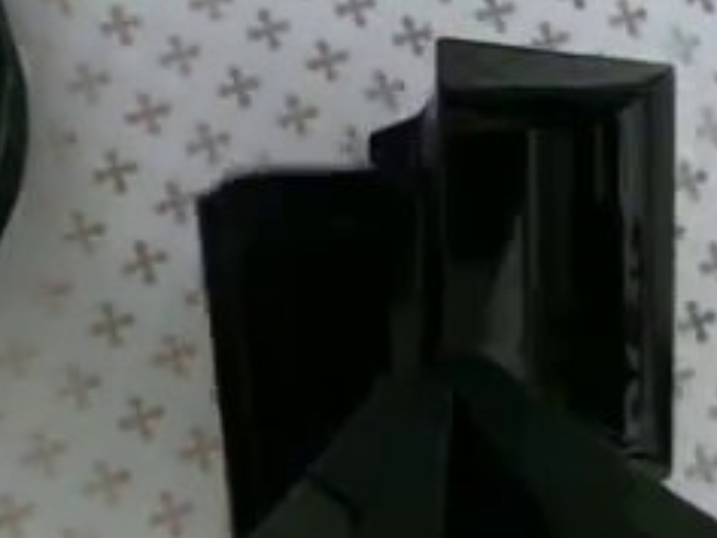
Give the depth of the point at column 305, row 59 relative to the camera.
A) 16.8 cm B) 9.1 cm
A)
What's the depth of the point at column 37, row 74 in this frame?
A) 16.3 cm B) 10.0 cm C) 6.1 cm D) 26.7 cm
A)
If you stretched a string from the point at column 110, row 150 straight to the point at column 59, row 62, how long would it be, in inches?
0.7 in
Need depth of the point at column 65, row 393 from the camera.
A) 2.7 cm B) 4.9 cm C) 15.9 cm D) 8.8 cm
C)
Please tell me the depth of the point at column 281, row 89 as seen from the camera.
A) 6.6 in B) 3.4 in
A)
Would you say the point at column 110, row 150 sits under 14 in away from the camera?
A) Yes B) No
A)
